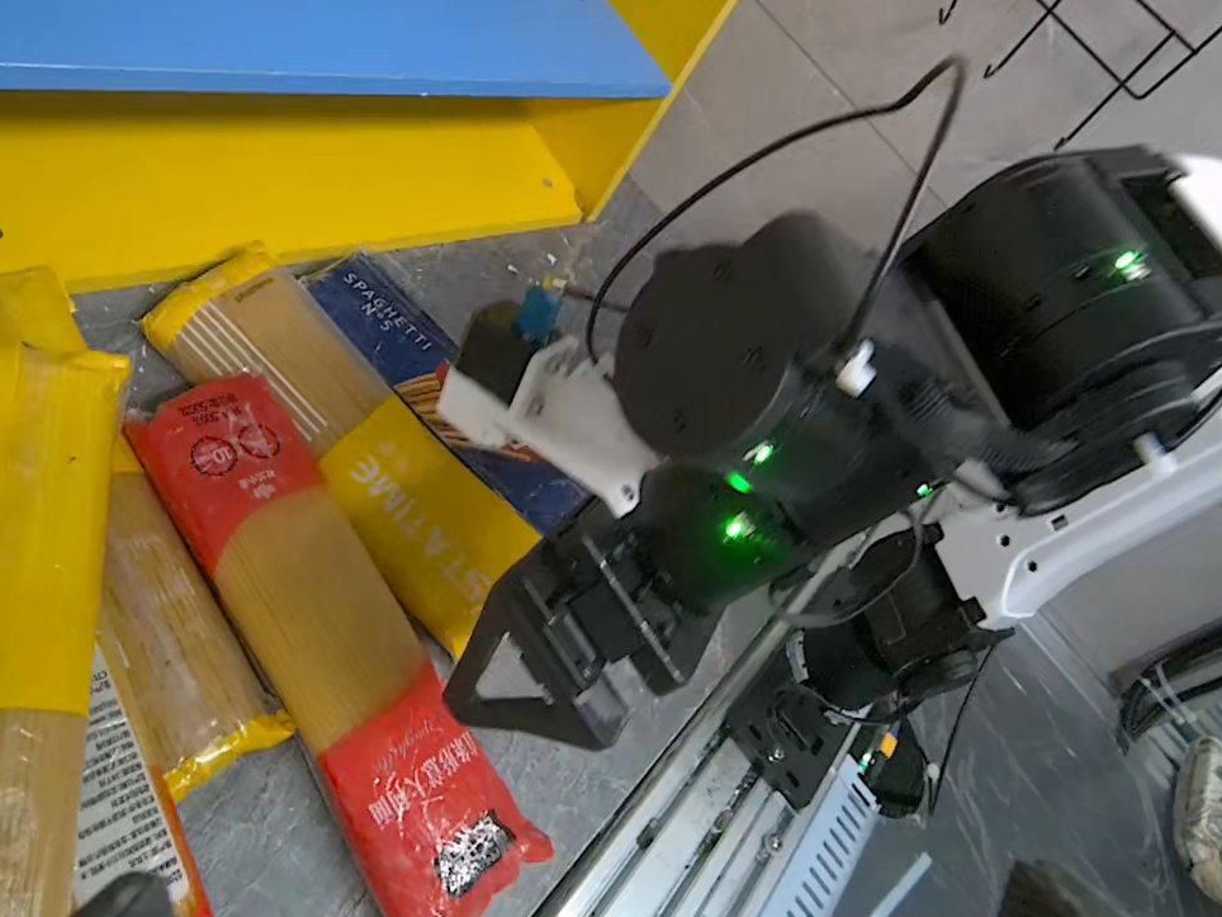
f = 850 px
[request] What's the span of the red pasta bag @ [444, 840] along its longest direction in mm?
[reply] 277
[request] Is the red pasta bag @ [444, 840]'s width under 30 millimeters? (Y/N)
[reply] N
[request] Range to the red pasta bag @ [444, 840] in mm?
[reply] 383
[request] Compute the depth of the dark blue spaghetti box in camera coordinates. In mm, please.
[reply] 535
